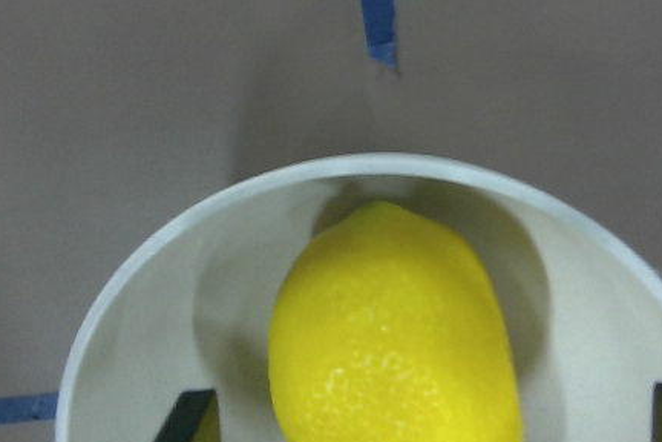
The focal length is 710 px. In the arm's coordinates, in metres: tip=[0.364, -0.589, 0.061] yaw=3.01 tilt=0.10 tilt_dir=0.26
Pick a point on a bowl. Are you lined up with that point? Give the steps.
Bowl: pixel (598, 329)
Spot straight below the gripper: (431, 397)
Error right in the picture ~ 0.046 m
Error up in the picture ~ -0.002 m
Picture right, in the arm's axes = (cos(yaw), sin(yaw)) = (cos(3.01), sin(3.01)) = (-0.991, 0.131)
Picture up, in the arm's axes = (-sin(yaw), cos(yaw)) = (-0.131, -0.991)
Move = error right * picture right + error up * picture up = 0.046 * (-0.991, 0.131) + (-0.002) * (-0.131, -0.991) = (-0.045, 0.008) m
Target = tip + move = (0.364, -0.589) + (-0.045, 0.008) = (0.319, -0.581) m
Distance to move = sqrt((-0.045)**2 + 0.008**2) = 0.046 m
Lined up (within 0.02 m)? 0.046 >= 0.02, so no
